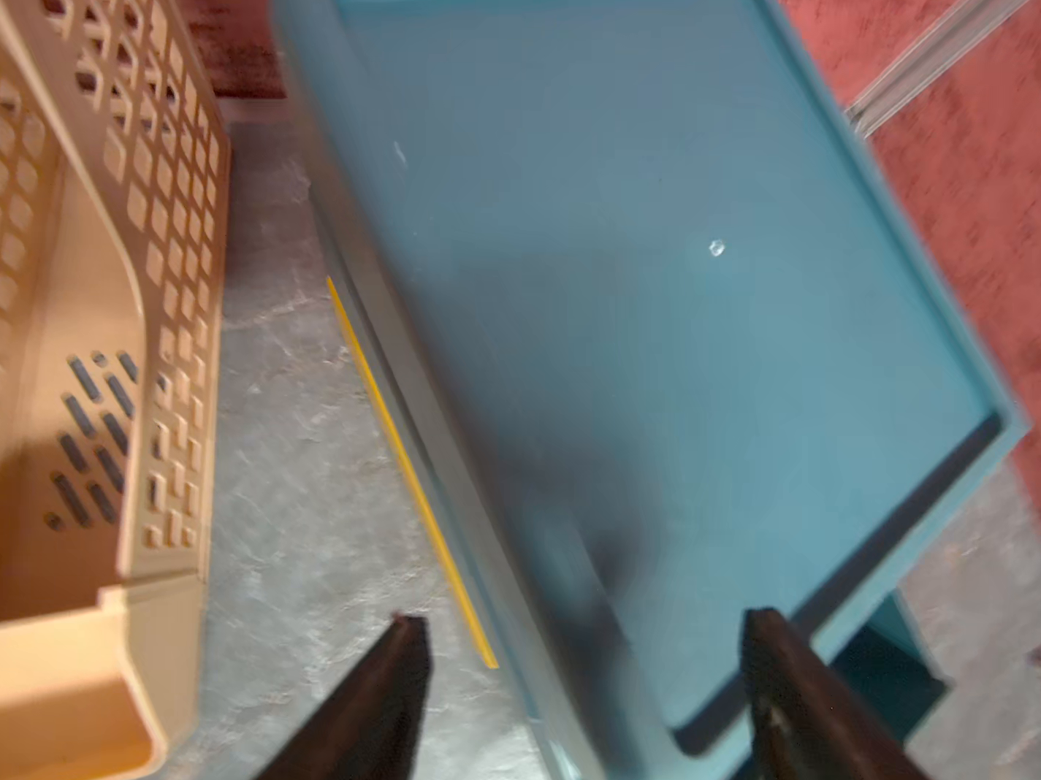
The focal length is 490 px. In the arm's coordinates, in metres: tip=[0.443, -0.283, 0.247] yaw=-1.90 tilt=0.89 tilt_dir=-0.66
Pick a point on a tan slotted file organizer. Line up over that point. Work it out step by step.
Tan slotted file organizer: at (24, 629)
Spot straight below the gripper: (566, 627)
Gap right in the picture ≈ -0.147 m
Gap up in the picture ≈ -0.008 m
Picture right, in the arm's axes = (cos(yaw), sin(yaw)) = (cos(-1.90), sin(-1.90)) = (-0.323, -0.946)
Picture up, in the arm's axes = (-sin(yaw), cos(yaw)) = (0.946, -0.323)
Move = gap right × picture right + gap up × picture up = -0.147 × (-0.323, -0.946) + (-0.008) × (0.946, -0.323) = (0.040, 0.142) m
New position = tip + move = (0.443, -0.283) + (0.040, 0.142) = (0.483, -0.141) m
Distance to move = √(0.040² + 0.142²) = 0.148 m
Lined up to begin with (within 0.02 m)? 0.148 ≥ 0.02, so no
